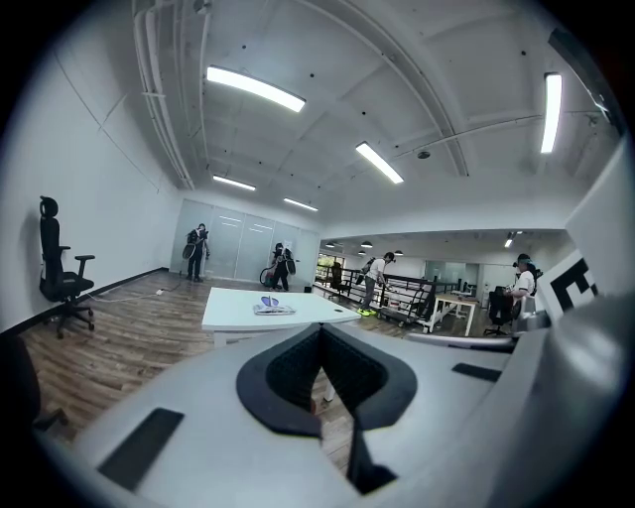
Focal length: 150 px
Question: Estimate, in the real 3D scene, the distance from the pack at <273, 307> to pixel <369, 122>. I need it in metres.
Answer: 3.22m

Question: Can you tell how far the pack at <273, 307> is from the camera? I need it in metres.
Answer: 0.76m

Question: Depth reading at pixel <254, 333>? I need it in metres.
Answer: 0.59m

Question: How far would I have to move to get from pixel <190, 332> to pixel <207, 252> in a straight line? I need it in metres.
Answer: 3.58m

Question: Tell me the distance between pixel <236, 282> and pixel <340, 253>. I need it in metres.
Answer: 3.97m

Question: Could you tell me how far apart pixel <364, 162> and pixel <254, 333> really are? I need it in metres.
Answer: 4.11m

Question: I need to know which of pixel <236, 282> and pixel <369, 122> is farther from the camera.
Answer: pixel <236, 282>

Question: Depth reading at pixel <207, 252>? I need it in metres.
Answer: 4.14m

